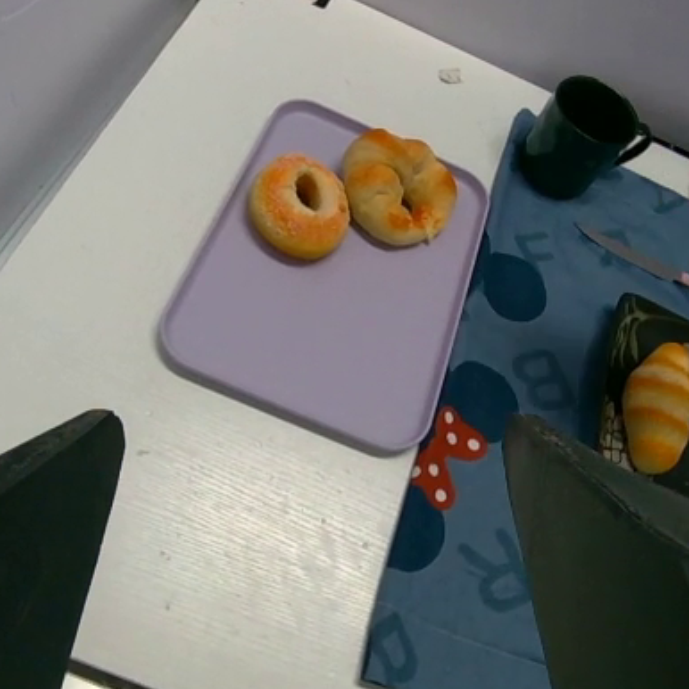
[INFO] gripper approach distance the red bow: 20.5 centimetres
[INFO] TCP lateral offset to the lilac tray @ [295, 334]: left by 2.8 centimetres
[INFO] the red bow horizontal side vs hand: right
[INFO] TCP approach offset of the lilac tray: 28.0 centimetres
